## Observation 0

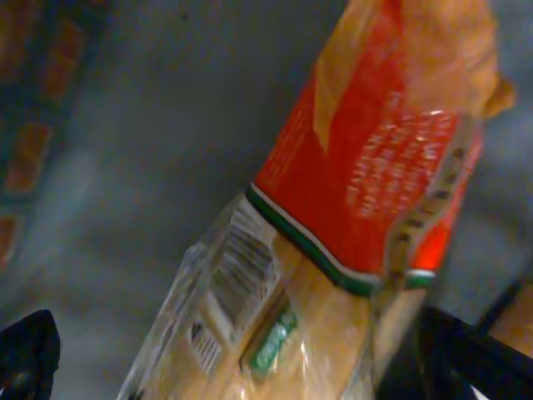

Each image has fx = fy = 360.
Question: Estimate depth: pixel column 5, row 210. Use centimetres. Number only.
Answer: 13.5

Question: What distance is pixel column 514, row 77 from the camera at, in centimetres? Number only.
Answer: 13.1

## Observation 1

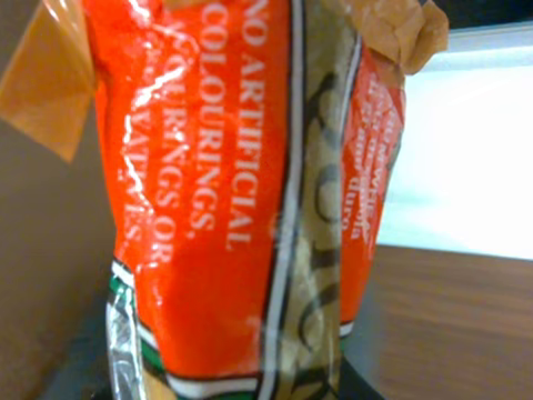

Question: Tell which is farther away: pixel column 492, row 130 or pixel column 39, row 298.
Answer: pixel column 492, row 130

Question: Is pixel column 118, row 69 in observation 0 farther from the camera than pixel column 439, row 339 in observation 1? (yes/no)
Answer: no

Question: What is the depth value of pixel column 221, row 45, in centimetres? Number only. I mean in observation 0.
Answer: 13.9

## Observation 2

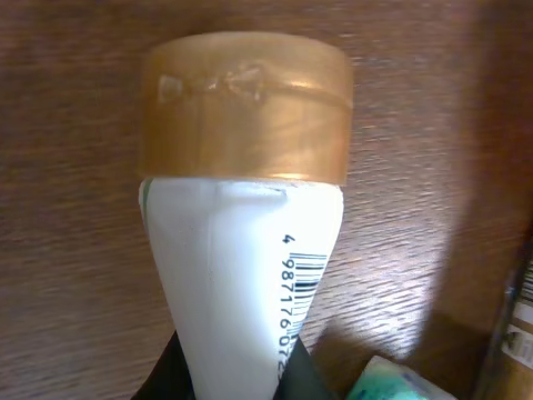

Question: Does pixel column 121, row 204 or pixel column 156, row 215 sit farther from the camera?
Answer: pixel column 121, row 204

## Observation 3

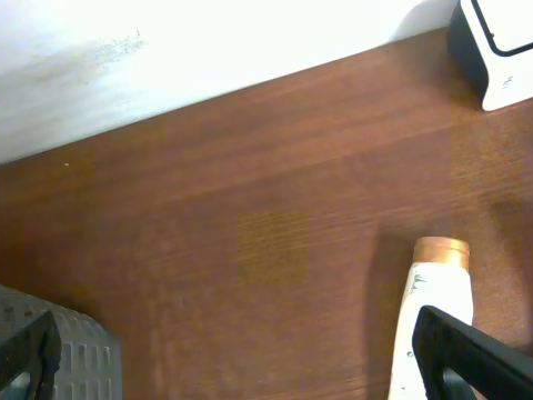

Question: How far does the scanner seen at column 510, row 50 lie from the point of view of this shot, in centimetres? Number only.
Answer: 39.3

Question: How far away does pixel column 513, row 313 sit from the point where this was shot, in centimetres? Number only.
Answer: 36.3

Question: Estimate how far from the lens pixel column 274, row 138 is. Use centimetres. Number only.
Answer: 48.6

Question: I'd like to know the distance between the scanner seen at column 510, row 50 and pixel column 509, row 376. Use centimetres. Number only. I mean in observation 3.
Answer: 43.0

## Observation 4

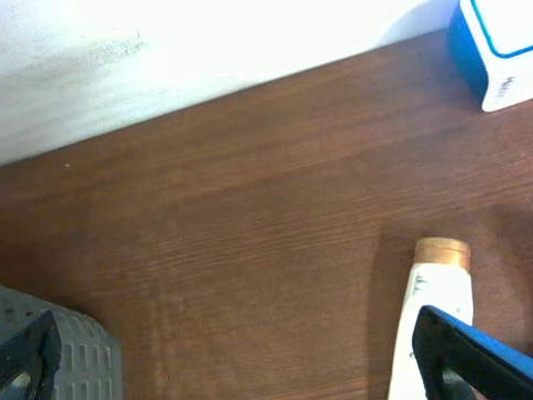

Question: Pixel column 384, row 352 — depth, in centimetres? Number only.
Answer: 37.0

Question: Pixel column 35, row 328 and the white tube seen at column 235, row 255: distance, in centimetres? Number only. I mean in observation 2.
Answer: 7.7

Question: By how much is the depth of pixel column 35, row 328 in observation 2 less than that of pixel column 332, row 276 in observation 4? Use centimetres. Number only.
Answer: 31.0

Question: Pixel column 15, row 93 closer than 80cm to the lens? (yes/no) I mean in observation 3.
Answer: yes

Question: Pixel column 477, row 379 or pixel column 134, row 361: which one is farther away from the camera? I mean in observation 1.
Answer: pixel column 477, row 379

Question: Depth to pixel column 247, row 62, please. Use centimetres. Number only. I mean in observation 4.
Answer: 49.0

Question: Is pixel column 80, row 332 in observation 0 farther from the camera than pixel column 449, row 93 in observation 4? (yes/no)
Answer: no

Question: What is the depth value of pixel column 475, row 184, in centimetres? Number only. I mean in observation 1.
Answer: 58.9

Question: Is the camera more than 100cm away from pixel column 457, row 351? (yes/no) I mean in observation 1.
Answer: no

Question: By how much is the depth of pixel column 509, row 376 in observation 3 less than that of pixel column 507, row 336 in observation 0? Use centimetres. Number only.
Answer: 6.4

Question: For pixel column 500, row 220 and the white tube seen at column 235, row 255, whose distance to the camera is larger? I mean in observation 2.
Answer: pixel column 500, row 220

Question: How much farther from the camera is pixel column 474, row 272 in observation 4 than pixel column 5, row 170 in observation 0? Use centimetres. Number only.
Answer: 25.6

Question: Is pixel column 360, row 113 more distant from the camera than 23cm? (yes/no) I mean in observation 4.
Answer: yes

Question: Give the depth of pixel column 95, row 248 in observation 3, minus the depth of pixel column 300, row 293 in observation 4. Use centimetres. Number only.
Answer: 6.9

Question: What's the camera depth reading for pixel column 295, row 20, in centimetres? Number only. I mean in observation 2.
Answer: 10.7

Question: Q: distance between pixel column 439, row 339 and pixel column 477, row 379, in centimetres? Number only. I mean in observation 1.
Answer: 7.0

